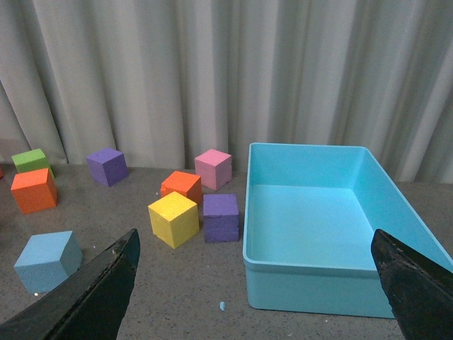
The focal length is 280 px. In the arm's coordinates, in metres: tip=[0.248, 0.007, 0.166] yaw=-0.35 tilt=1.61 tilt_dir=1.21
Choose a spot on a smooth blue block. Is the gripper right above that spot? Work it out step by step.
Smooth blue block: pixel (51, 256)
Going straight down, the gripper lands: below the image
Offset right in the image: about -0.252 m
Offset up in the image: about 0.205 m
Image right, in the arm's axes = (cos(yaw), sin(yaw)) = (cos(-0.35), sin(-0.35)) = (0.939, -0.343)
Image up, in the arm's axes = (-sin(yaw), cos(yaw)) = (0.343, 0.939)
Move = offset right * image right + offset up * image up = -0.252 * (0.939, -0.343) + 0.205 * (0.343, 0.939) = (-0.166, 0.279) m
Target = tip + move = (0.248, 0.007) + (-0.166, 0.279) = (0.082, 0.286) m
Distance to move = sqrt((-0.166)^2 + 0.279^2) = 0.325 m
Lined up (within 0.02 m)? 0.325 >= 0.02, so no
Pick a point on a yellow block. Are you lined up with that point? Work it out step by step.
Yellow block: pixel (173, 214)
Going straight down, the gripper lands: below the image
Offset right in the image: about -0.098 m
Offset up in the image: about 0.291 m
Image right, in the arm's axes = (cos(yaw), sin(yaw)) = (cos(-0.35), sin(-0.35)) = (0.939, -0.343)
Image up, in the arm's axes = (-sin(yaw), cos(yaw)) = (0.343, 0.939)
Move = offset right * image right + offset up * image up = -0.098 * (0.939, -0.343) + 0.291 * (0.343, 0.939) = (0.008, 0.307) m
Target = tip + move = (0.248, 0.007) + (0.008, 0.307) = (0.256, 0.314) m
Distance to move = sqrt(0.008^2 + 0.307^2) = 0.307 m
Lined up (within 0.02 m)? 0.307 >= 0.02, so no
